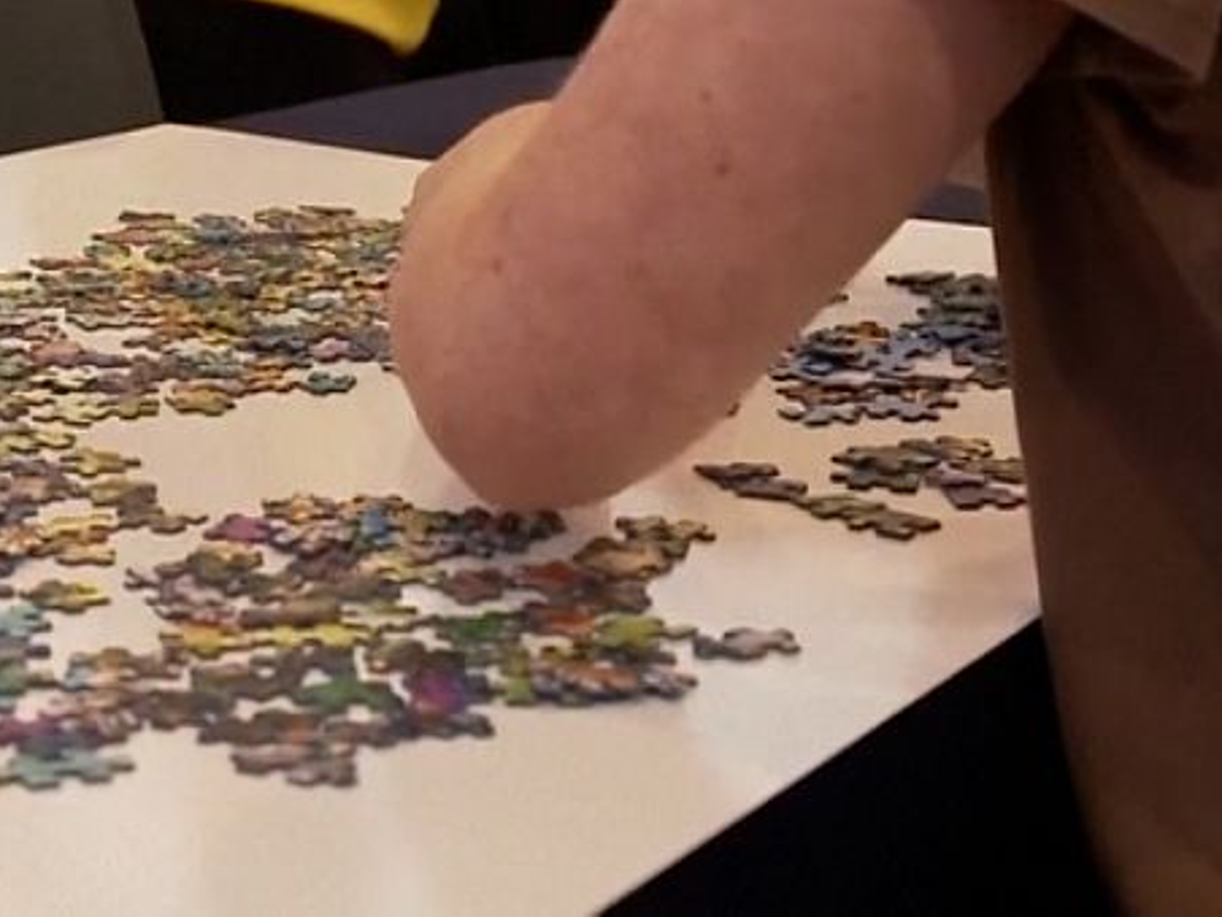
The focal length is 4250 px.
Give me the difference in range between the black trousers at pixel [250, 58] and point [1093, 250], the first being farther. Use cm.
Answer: 165 centimetres
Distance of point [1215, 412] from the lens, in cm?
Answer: 294 centimetres
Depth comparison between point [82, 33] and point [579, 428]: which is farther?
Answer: point [82, 33]
